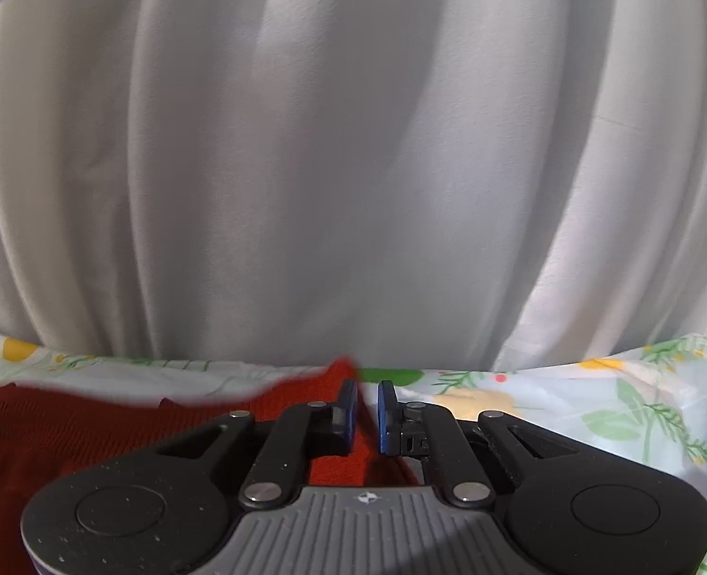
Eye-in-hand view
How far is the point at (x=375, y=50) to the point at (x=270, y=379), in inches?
10.4 inches or so.

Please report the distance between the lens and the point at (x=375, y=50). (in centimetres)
That's 21.3 centimetres.

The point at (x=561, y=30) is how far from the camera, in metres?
Close to 0.192 metres.

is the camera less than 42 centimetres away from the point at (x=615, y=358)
Yep

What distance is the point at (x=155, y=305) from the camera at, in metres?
It's roughly 0.319 metres from the lens.

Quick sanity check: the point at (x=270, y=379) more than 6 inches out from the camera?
Yep

